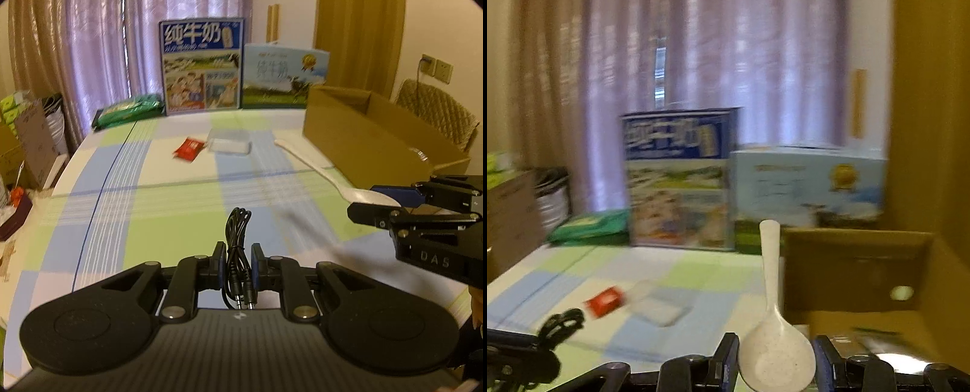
Relative to the camera, is the spot at (668, 139) nearer than the white spoon at (776, 358)?
=> nope
Which of the spot at (931, 296) and the spot at (801, 353) is at the front, depth-wise?
=> the spot at (801, 353)
Estimate the camera's range to the spot at (543, 335). Roughly is fine. Write numbers in words.
=> eighteen centimetres
